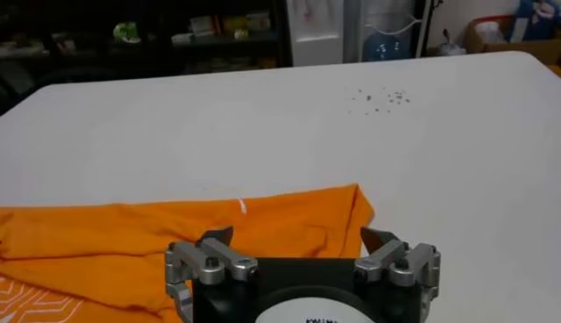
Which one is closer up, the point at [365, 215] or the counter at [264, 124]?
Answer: the point at [365, 215]
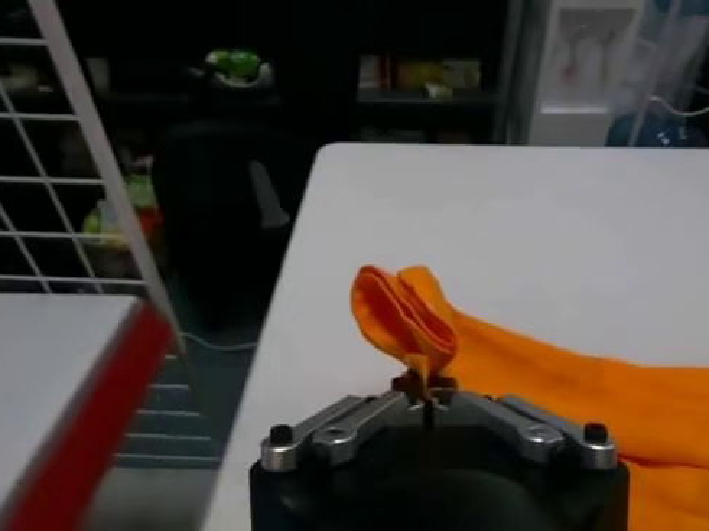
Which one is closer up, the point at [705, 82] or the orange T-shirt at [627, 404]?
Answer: the orange T-shirt at [627, 404]
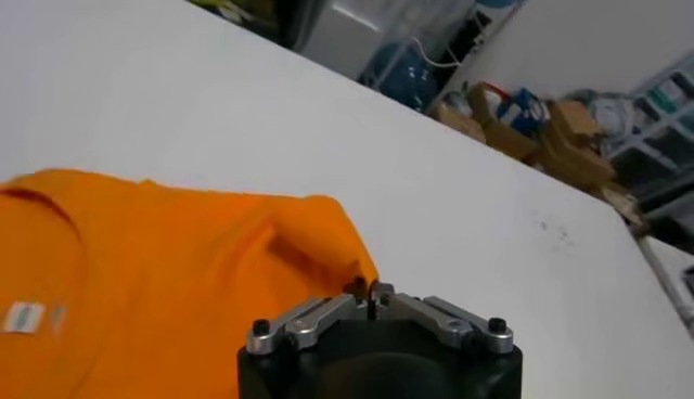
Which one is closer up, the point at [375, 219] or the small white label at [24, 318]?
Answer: the small white label at [24, 318]
